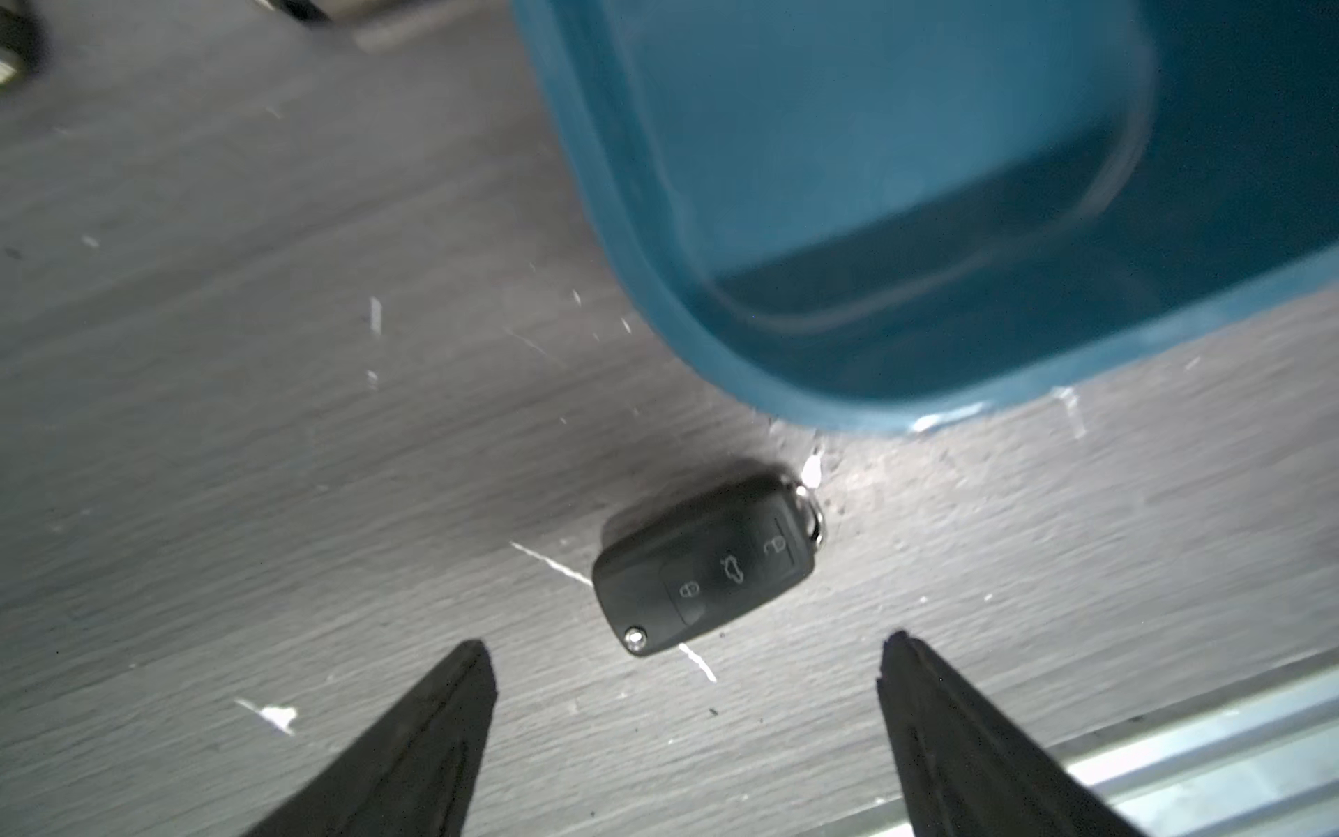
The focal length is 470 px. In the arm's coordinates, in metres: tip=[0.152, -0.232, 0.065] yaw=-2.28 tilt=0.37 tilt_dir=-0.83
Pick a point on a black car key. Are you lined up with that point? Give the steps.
Black car key: at (732, 547)
Going straight down, the gripper lands at: (673, 582)
Error right in the picture ≈ 0.017 m
Error up in the picture ≈ 0.009 m
Picture right, in the arm's axes = (cos(yaw), sin(yaw)) = (cos(-2.28), sin(-2.28)) = (-0.651, -0.759)
Picture up, in the arm's axes = (-sin(yaw), cos(yaw)) = (0.759, -0.651)
Move = error right * picture right + error up * picture up = 0.017 * (-0.651, -0.759) + 0.009 * (0.759, -0.651) = (-0.004, -0.019) m
Target = tip + move = (0.152, -0.232) + (-0.004, -0.019) = (0.148, -0.251) m
Distance to move = sqrt((-0.004)^2 + (-0.019)^2) = 0.019 m
Lined up (within 0.02 m)? 0.019 < 0.02, so yes
